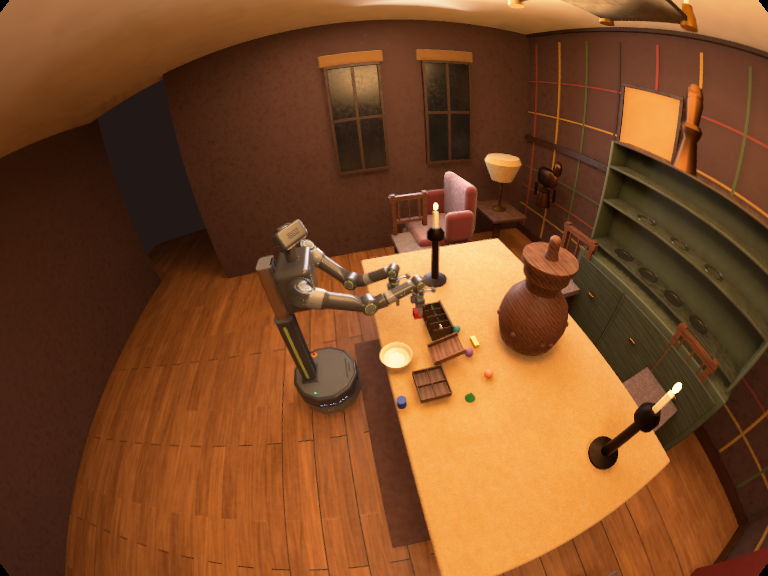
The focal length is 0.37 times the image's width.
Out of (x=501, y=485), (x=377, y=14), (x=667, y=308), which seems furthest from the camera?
(x=377, y=14)

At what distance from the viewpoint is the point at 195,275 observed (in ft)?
12.993

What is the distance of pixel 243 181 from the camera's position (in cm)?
301.2

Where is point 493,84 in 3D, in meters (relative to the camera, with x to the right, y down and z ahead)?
(1.383, -2.571, 2.772)

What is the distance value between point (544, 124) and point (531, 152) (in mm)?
509

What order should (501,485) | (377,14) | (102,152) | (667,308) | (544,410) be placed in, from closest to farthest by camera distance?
(501,485) < (544,410) < (667,308) < (377,14) < (102,152)

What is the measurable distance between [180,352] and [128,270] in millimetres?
1869

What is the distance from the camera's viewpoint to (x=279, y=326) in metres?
1.649

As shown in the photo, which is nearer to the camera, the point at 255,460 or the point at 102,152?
the point at 255,460

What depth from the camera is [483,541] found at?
2.494 feet

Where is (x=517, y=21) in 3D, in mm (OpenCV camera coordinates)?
(1449, -2892, 1871)

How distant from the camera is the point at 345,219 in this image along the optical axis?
11.860 feet

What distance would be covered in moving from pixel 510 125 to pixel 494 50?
106.3 centimetres

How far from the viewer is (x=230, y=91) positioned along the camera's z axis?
2.320 m

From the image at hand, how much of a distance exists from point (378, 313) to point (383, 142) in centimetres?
220.7

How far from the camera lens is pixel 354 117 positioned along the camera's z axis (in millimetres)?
2794

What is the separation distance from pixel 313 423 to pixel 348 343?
2.836 ft

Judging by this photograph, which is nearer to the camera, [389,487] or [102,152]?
[389,487]

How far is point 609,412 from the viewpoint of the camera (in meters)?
1.076

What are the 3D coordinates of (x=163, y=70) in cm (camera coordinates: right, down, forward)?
(-243.5, -240.2, 179.6)

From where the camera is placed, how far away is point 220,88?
2262 millimetres

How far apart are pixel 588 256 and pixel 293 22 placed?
11.661 ft

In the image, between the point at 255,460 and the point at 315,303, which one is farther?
the point at 255,460
